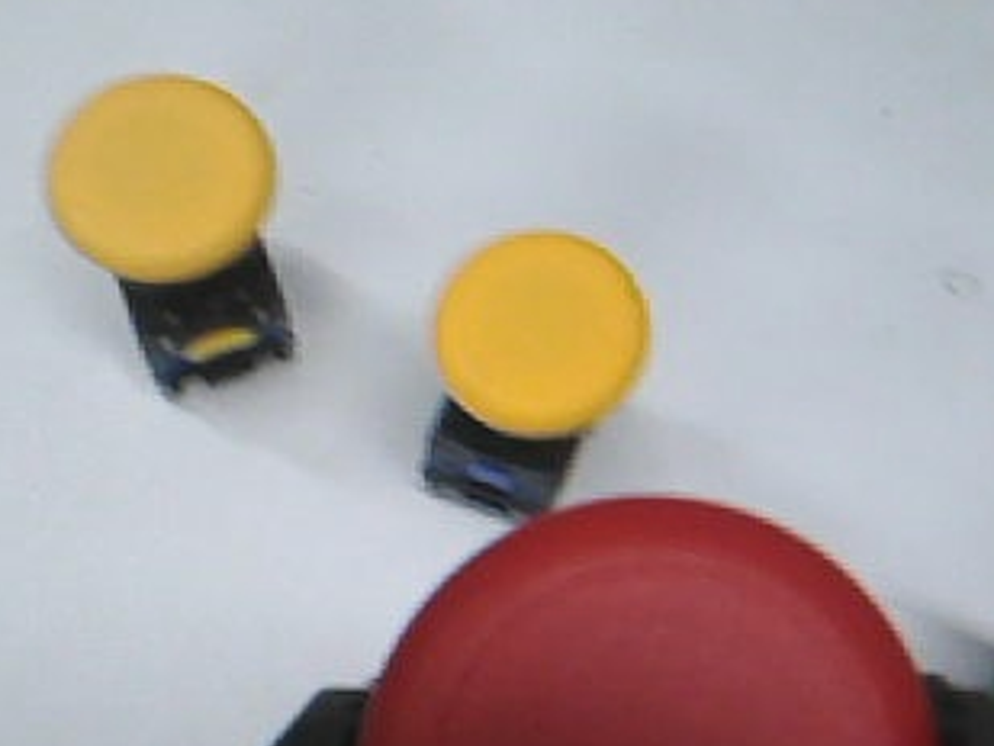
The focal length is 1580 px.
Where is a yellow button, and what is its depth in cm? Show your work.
Position in the image: (162, 168)
Endpoints: (49, 178), (275, 178)
Size in pixels = 275 − 49 = 226 px
Real size ≈ 3.6 cm
Distance = focal length × real size ÷ size in pixels = 1580 × 3.6 ÷ 226 = 25.2 cm
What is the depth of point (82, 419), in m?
0.33
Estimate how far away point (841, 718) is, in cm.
10.0
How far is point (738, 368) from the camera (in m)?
0.35
